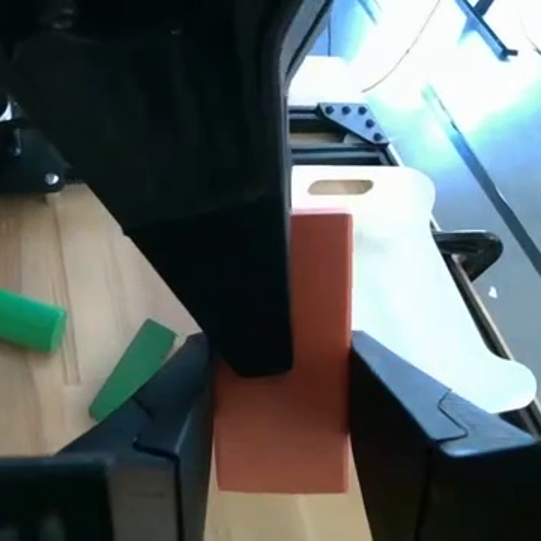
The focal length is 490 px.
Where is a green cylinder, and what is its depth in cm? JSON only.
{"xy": [0, 314], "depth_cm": 31.1}
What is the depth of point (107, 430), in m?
0.065
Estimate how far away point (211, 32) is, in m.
0.069
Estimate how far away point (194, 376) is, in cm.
8.3
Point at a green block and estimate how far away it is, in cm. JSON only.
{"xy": [151, 346], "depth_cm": 33.5}
